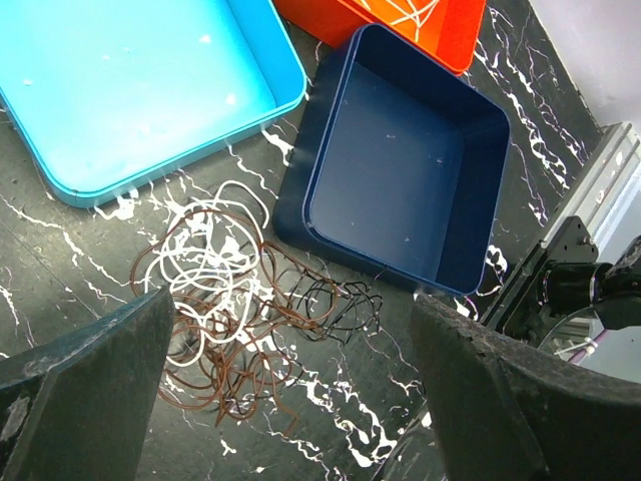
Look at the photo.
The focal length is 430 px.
Figure out whether point (324, 89) or point (500, 132) is nearer the camera.
point (324, 89)
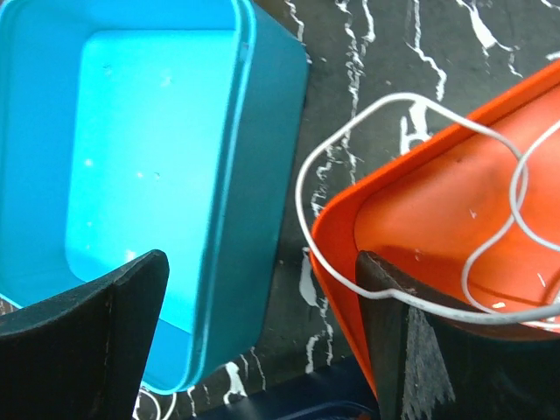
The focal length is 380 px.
Figure out whether point (332, 37) or point (452, 173) is nearer the camera.
point (452, 173)
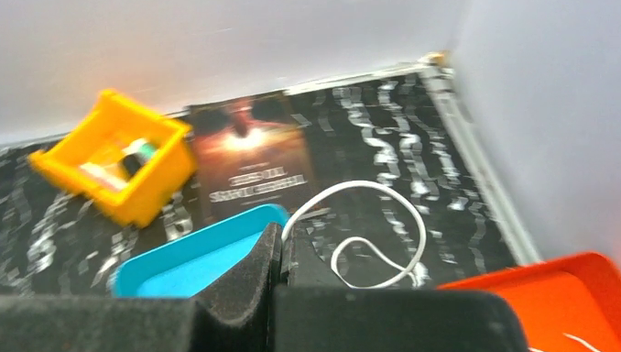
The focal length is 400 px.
Figure out whether point (72, 271) or point (121, 155) is nearer the camera.
point (72, 271)
